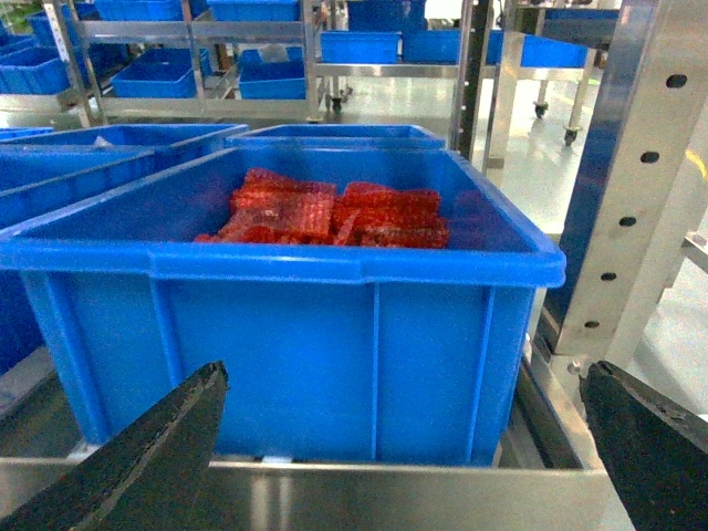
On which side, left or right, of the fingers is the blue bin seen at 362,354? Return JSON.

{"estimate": "left"}

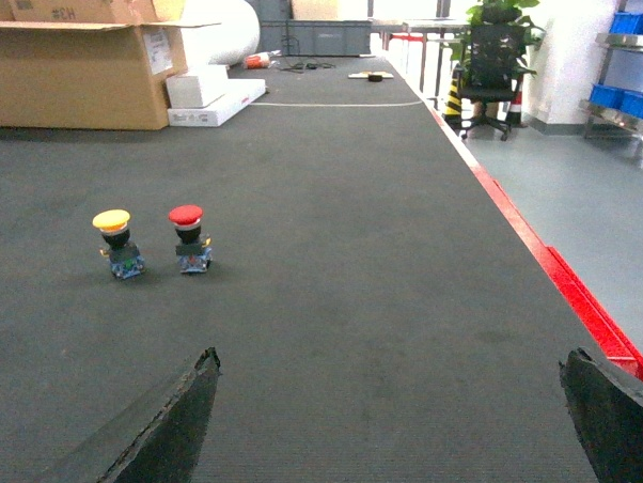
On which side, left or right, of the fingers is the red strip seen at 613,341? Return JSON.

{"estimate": "right"}

